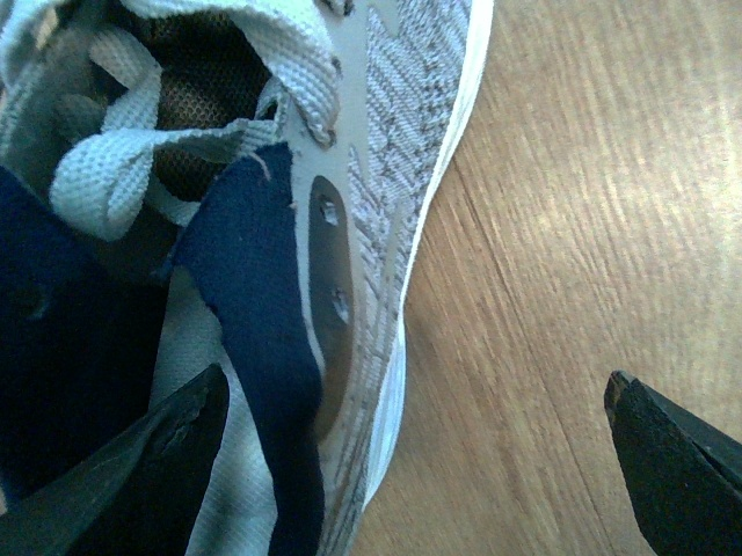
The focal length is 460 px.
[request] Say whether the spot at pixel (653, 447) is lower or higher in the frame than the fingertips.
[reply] Lower
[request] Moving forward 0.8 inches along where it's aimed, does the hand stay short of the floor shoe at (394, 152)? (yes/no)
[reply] Yes
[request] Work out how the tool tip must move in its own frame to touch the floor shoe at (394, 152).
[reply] Left by 0.1 inches, up by 1.6 inches and forward by 1.6 inches
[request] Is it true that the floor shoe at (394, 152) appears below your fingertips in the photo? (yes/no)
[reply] No
